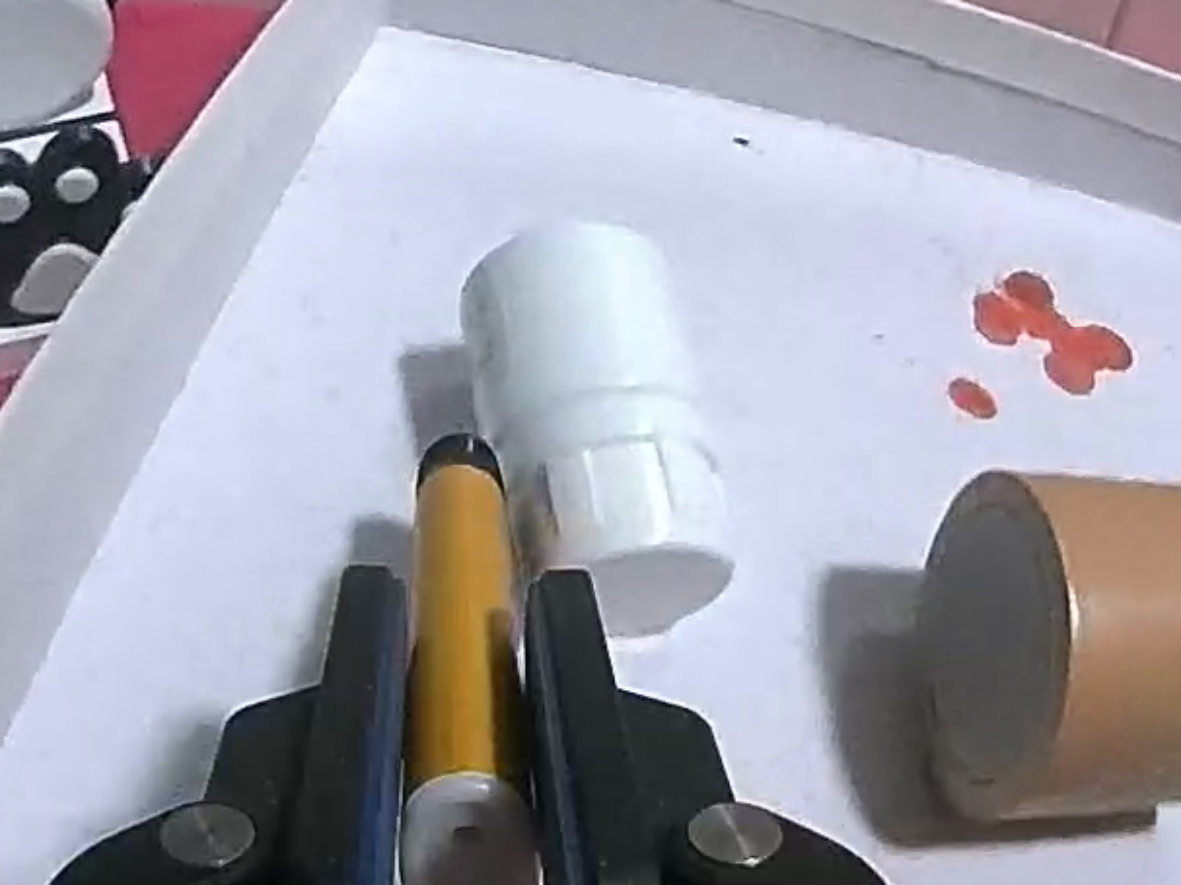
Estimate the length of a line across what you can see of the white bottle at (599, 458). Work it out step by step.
Real size: about 6.7 cm
Opposite edges: (541, 225), (644, 637)
Size in pixels = sqrt((644 - 541)^2 + (637 - 225)^2) = 425 px
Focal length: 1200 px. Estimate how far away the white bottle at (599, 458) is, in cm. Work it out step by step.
Distance from the camera = focal length * real size / size in pixels = 1200 * 6.7 / 425 = 18.9 cm
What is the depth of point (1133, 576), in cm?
14.0
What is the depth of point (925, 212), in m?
0.272
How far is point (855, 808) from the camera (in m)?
0.164
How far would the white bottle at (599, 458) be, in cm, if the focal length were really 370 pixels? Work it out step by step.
Distance from the camera = focal length * real size / size in pixels = 370 * 6.7 / 425 = 5.8 cm
